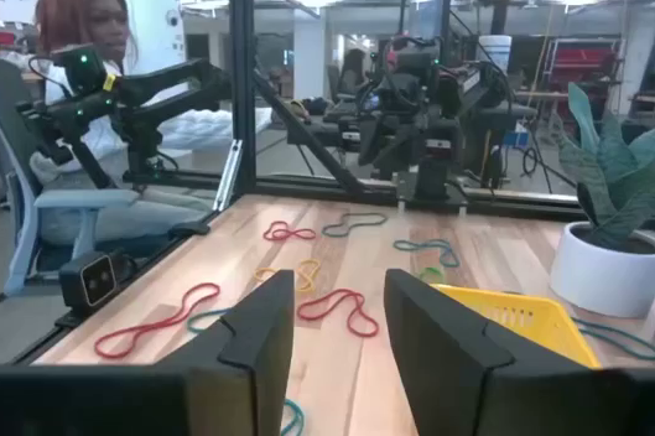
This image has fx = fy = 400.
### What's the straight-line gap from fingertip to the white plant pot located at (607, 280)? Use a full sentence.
Measured from the fingertips, the white plant pot located at (607, 280) is 44.1 centimetres away.

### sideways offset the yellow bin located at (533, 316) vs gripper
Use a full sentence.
The lateral shift required before the jaws line up with the yellow bin located at (533, 316) is 18.6 centimetres to the right.

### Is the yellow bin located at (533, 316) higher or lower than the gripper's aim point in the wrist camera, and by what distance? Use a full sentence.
In the gripper frame, the vertical correction needed to align with the yellow bin located at (533, 316) is 14.5 centimetres down.

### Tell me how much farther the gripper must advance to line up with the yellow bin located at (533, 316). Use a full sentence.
The approach depth from the fingertips to the yellow bin located at (533, 316) is about 19.6 centimetres.

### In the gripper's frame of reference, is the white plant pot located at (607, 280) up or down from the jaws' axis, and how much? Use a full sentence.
In the tool frame, the vertical correction needed to align with the white plant pot located at (607, 280) is 15.5 centimetres down.

